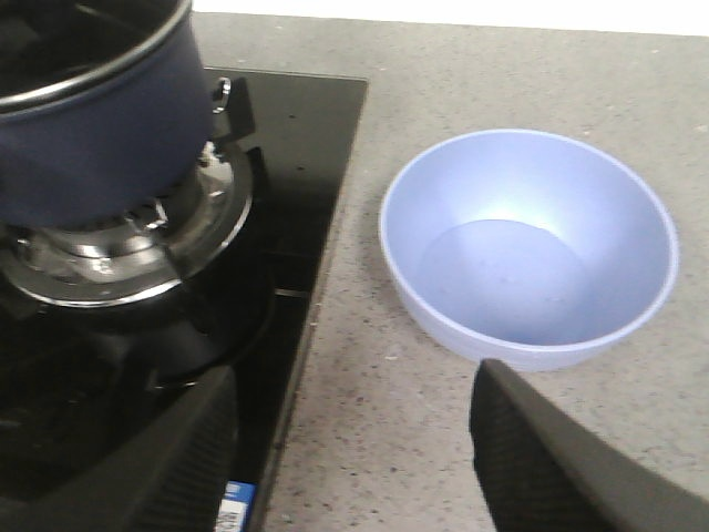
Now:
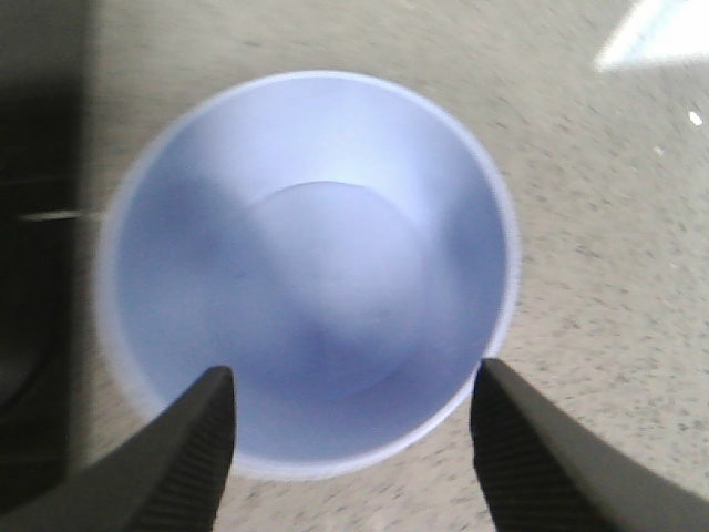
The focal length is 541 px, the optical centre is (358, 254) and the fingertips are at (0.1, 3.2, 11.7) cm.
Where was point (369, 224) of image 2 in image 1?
[543, 254]
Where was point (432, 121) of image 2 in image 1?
[617, 172]
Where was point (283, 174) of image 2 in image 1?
[481, 208]
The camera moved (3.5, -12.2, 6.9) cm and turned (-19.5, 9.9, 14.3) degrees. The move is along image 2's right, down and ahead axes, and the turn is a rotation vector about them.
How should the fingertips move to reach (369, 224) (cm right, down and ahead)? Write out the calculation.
Match in image 1: (543, 254)
Lens distortion: small
Corrected for the turn = (543, 254) rotated by (19.5, -9.9, -14.3) degrees = (424, 31)
Parallax in y = 31 - 224 = -193 px
Pixels from centre = 31 - 254 = -223 px
Depth = (focal length * move down - pixels from centre * move ahead) / parallax = (541 * (-12.2) - (-223) * 6.9) / (-193) = (-6600.2 - (-1538.7)) / (-193) = -5061.5 / (-193) = 26.2 cm
Right of the camera = (x - centre x) * depth / focal length = (369 - 358) * 26.2 / 541 = 0.5 cm
Down from the camera = (y - centre y) * depth / focal length = (224 - 254) * 26.2 / 541 = -1.5 cm
From the fingertips = (right, down, depth) - fingertips = (0.5, -1.5, 26.2) - (0.1, 3.2, 11.7) = (0.4, -4.7, 14.5) cm
Is that point where the fingertips would close? no
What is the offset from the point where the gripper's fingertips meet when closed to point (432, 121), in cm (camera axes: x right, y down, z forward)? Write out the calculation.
Match in image 1: (617, 172)
Lens distortion: small
Corrected for the turn = (617, 172) rotated by (19.5, -9.9, -14.3) degrees = (483, -79)
Parallax in y = -79 - 121 = -200 px
Pixels from centre = -79 - 254 = -333 px
Depth = (focal length * move down - pixels from centre * move ahead) / parallax = (541 * (-12.2) - (-333) * 6.9) / (-200) = (-6600.2 - (-2297.7)) / (-200) = -4302.5 / (-200) = 21.5 cm
Right of the camera = (x - centre x) * depth / focal length = (432 - 358) * 21.5 / 541 = 2.9 cm
Down from the camera = (y - centre y) * depth / focal length = (121 - 254) * 21.5 / 541 = -5.3 cm
From the fingertips = (right, down, depth) - fingertips = (2.9, -5.3, 21.5) - (0.1, 3.2, 11.7) = (2.8, -8.5, 9.8) cm
Is that point where the fingertips would close? no
